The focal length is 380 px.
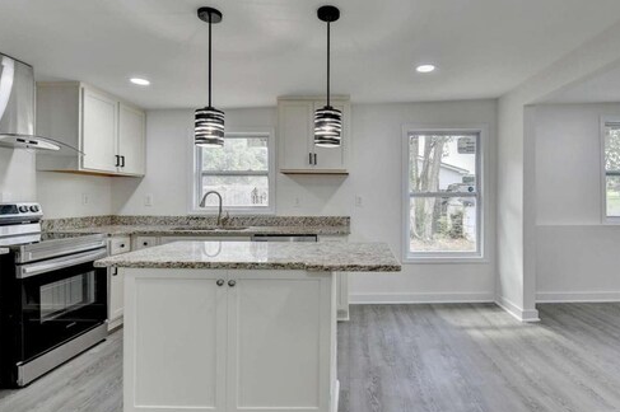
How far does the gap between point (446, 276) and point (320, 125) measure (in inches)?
111

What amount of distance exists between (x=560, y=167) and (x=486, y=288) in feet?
5.38

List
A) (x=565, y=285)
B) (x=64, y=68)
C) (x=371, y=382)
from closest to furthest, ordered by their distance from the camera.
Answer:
(x=371, y=382) < (x=64, y=68) < (x=565, y=285)

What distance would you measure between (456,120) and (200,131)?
10.0 ft

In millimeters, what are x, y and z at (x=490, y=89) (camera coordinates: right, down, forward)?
(1847, -1190, 3681)

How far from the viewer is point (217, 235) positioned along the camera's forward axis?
3775 millimetres

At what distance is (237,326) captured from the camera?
1.88m

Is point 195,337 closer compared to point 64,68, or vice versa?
point 195,337

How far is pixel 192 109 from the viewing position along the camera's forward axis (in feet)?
14.7

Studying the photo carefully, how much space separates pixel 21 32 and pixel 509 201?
4.28 m

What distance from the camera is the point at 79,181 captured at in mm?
4054

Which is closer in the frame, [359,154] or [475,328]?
[475,328]

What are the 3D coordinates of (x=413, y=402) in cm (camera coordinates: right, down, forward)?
(61, 116, 225)

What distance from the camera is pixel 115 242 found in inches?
141

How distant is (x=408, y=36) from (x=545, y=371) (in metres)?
2.50

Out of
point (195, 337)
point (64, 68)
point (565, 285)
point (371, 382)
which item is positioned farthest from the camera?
point (565, 285)

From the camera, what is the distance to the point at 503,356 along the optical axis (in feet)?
9.27

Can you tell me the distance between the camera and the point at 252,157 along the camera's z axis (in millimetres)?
4422

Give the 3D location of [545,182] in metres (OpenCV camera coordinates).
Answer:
(2.73, -0.27, 4.18)

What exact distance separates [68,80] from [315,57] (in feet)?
7.52

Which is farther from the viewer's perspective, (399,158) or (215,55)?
(399,158)

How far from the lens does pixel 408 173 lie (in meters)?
4.22

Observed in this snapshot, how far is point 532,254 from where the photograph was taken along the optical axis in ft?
11.8
